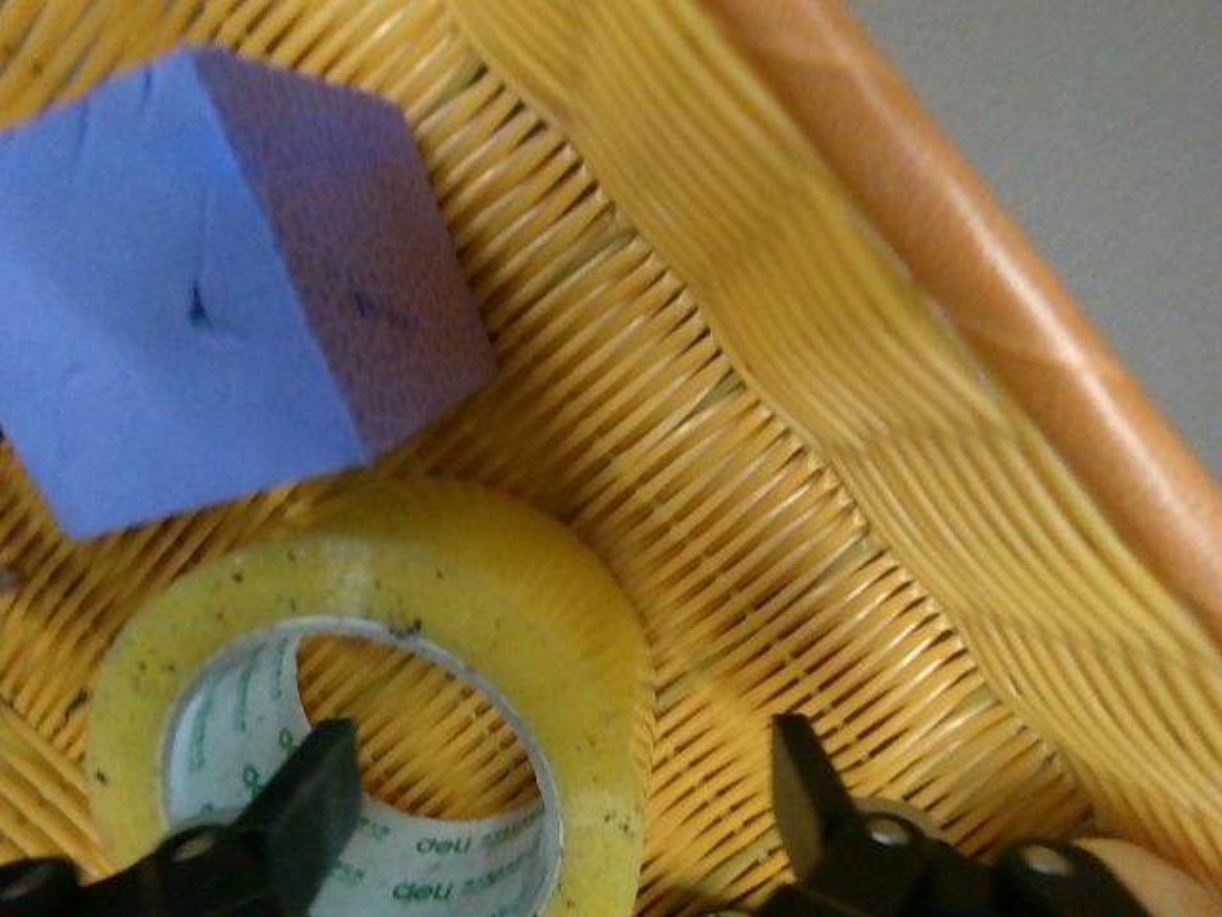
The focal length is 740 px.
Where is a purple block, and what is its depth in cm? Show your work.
Position in the image: (210, 304)
Edge pixels: (127, 72), (282, 483)
Size in the image = √((282 − 127)² + (483 − 72)²) = 439 px
Physical size ≈ 5.8 cm
Distance from the camera = focal length × physical size ÷ size in the image = 740 × 5.8 ÷ 439 = 9.8 cm
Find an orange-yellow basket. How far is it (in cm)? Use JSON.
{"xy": [965, 249], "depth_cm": 8.5}
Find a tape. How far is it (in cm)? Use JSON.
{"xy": [390, 631], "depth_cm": 13.0}
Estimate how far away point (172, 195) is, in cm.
10.0
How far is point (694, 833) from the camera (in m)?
0.18
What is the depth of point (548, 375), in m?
0.16
